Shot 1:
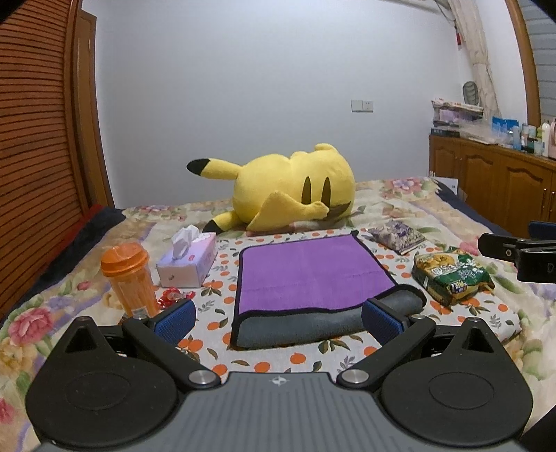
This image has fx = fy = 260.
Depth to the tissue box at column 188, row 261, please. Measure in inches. 18.8 inches.
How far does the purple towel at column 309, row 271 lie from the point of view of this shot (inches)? 20.4 inches.
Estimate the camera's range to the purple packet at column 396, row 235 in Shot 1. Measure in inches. 22.8 inches.
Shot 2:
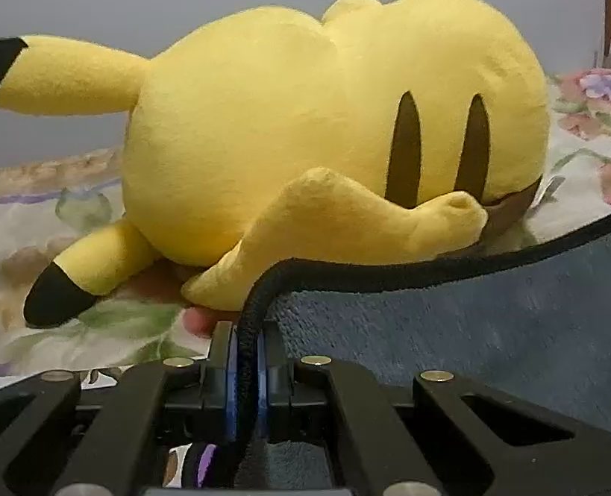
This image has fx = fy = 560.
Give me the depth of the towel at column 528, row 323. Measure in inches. 8.4 inches.
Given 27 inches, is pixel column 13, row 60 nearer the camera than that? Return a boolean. True
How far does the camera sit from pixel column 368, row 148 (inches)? 16.6 inches.
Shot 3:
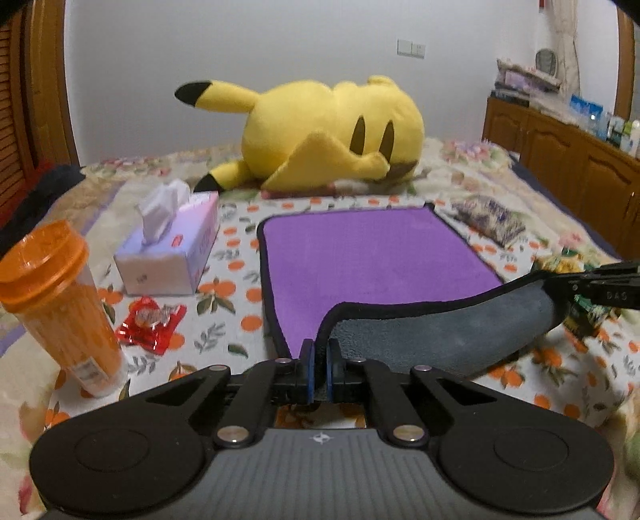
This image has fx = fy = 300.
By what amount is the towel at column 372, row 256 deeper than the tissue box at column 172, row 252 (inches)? 3.8 inches.
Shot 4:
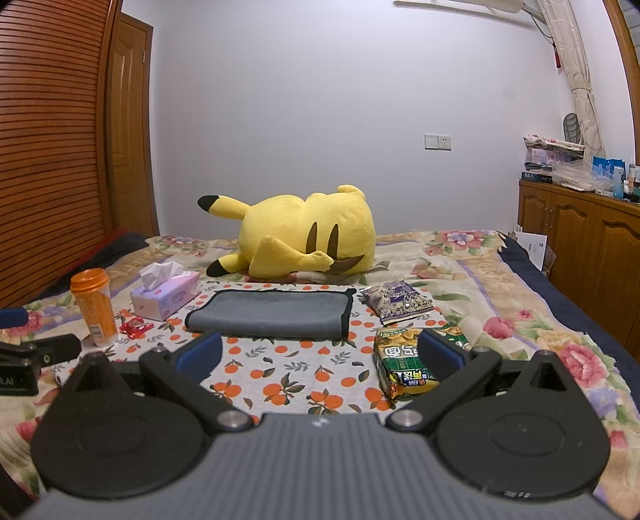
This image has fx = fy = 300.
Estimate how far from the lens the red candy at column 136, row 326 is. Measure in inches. 19.3 inches.
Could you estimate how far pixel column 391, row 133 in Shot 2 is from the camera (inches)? 16.7 inches.
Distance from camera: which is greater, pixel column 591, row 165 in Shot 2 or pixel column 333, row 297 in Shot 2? Pixel column 591, row 165 in Shot 2.
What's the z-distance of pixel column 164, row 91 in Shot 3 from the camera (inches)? 46.6 inches.
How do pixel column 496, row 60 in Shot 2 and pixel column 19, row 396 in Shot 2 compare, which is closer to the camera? Pixel column 19, row 396 in Shot 2.
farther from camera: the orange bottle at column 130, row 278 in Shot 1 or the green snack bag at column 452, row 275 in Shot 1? The green snack bag.
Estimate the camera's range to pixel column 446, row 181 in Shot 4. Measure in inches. 66.4 inches.
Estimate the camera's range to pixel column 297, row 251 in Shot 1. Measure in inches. 23.7 inches.
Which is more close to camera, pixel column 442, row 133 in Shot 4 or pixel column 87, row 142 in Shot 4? Pixel column 87, row 142 in Shot 4.
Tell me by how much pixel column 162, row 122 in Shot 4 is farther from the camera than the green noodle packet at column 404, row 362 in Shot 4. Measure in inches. 56.0 inches.
